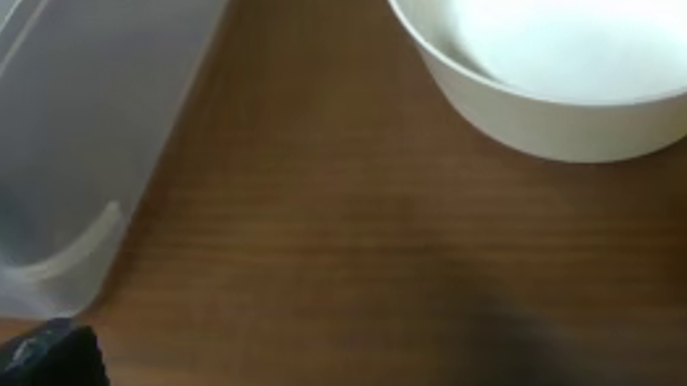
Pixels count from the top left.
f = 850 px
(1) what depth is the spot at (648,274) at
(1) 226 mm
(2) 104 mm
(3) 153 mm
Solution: 1
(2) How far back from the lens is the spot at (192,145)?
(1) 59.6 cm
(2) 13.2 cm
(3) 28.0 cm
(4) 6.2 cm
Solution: 3
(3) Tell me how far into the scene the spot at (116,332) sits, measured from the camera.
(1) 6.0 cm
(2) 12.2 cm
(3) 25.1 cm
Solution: 3
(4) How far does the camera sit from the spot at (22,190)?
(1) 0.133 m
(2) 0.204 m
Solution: 2
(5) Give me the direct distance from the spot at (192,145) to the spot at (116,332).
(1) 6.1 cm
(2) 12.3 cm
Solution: 1
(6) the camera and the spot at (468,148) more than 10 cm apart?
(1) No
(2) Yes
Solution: 2
